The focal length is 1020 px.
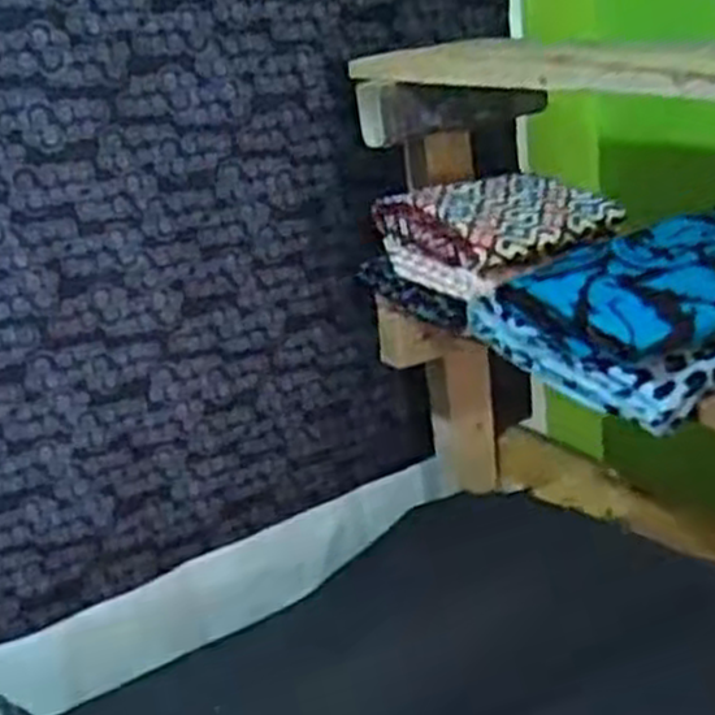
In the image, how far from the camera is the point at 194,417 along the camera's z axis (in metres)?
0.990

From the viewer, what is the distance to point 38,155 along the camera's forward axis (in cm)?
84.9

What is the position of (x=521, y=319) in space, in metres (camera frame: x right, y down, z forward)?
(0.124, -0.029, 0.767)

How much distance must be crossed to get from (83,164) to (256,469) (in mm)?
350

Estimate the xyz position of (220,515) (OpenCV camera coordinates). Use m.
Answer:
(-0.139, 0.161, 1.034)

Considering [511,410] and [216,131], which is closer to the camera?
[216,131]

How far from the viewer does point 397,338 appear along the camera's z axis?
37.89 inches

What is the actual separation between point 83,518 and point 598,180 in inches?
27.34

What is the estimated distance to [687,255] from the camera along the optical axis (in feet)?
2.503

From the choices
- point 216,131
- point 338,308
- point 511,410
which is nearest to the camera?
point 216,131

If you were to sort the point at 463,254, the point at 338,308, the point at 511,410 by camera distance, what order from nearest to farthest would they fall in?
1. the point at 463,254
2. the point at 338,308
3. the point at 511,410

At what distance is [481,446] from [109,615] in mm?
427

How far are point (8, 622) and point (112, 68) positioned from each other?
1.634 feet

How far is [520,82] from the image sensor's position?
0.769 meters

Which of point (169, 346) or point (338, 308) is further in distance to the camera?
point (338, 308)

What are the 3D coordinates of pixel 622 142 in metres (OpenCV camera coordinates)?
(0.301, -0.244, 1.163)

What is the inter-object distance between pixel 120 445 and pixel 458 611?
0.350 metres

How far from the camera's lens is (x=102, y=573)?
974mm

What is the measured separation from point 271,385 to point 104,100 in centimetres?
31.6

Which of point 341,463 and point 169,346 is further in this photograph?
point 341,463

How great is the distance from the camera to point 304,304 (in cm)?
103.4

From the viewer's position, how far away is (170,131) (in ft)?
3.002

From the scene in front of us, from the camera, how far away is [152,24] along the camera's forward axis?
2.904 feet
